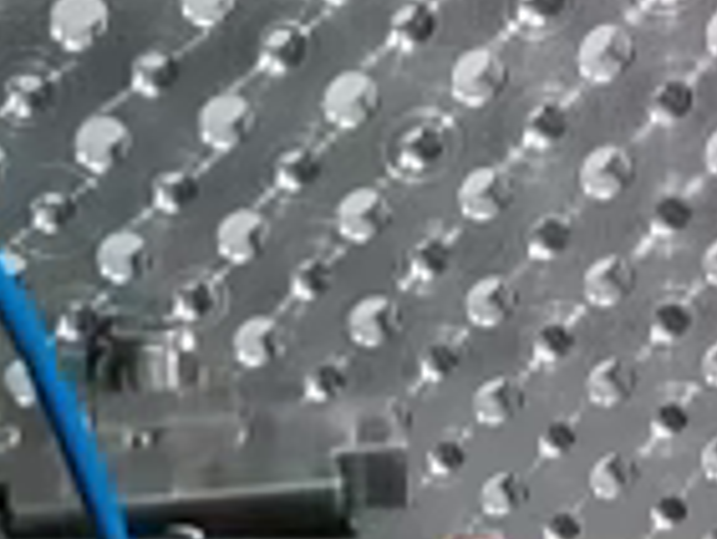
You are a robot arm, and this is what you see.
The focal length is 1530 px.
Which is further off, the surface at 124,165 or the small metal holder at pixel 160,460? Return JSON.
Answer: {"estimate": "surface at 124,165"}
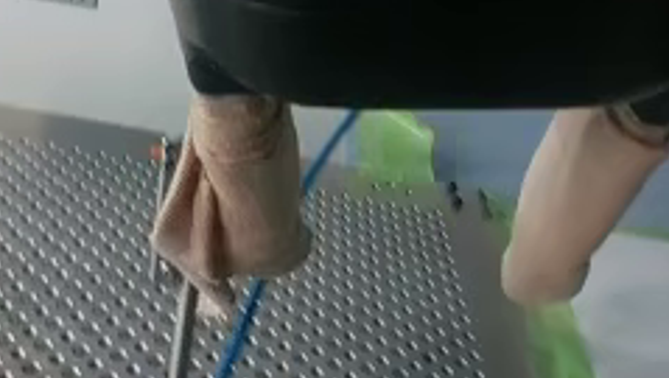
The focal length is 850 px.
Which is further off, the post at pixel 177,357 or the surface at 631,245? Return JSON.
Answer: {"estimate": "surface at 631,245"}
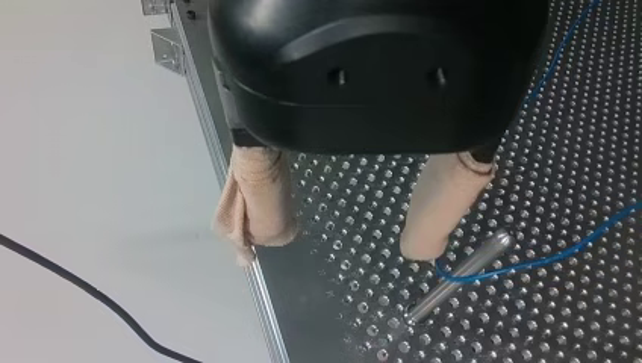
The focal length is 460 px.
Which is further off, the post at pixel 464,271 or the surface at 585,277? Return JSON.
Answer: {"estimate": "surface at 585,277"}
